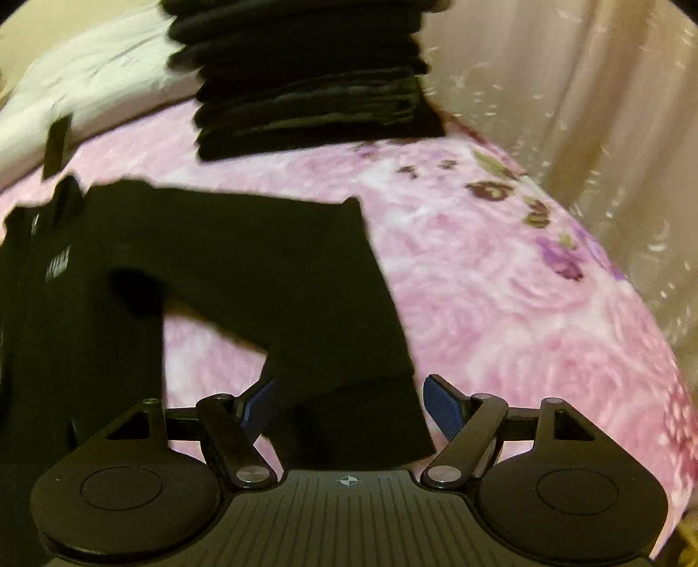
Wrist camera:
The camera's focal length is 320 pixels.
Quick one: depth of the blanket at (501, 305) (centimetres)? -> ~23.2 centimetres
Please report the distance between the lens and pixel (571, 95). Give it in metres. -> ~0.549 metres
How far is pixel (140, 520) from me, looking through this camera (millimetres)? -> ~39 millimetres
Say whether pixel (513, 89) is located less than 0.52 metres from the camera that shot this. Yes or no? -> No
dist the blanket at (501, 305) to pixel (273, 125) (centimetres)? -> ~32.8 centimetres
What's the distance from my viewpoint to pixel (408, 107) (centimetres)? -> ~34.9 centimetres
